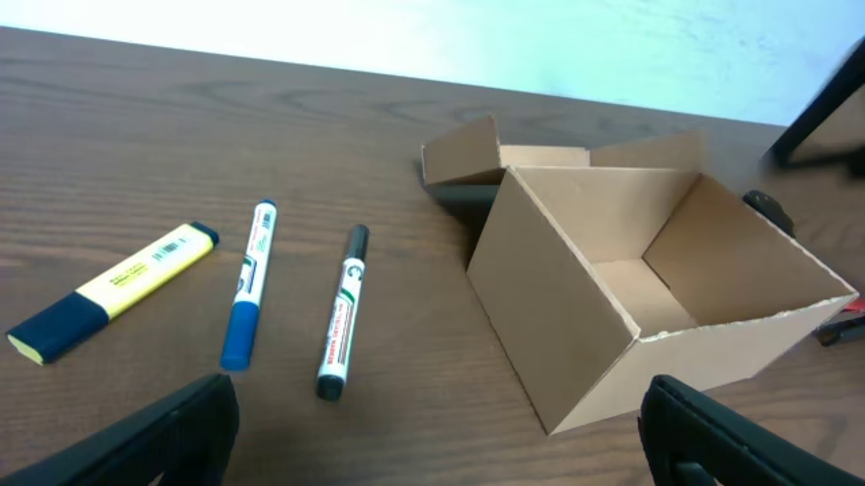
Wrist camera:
### If this image were rotated a full 360 degrees, on which side of the blue marker at (253, 270) would the highlighter at (83, 312) be, left or right? Format: JSON
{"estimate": "left"}

### From the camera's viewpoint, would 'go right of the highlighter at (83, 312)' be a good hint for finding the black cap at (329, 385)? Format: JSON
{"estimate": "yes"}

### Discarding the one that sits lower in the picture, which of the black cap at (329, 385) or the blue marker at (253, 270) is kept? Format: JSON
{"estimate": "the blue marker"}

### After giving the photo a quarter turn to the right, is the gripper above or below the blue marker at (253, 270)? Format: JSON
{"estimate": "below"}

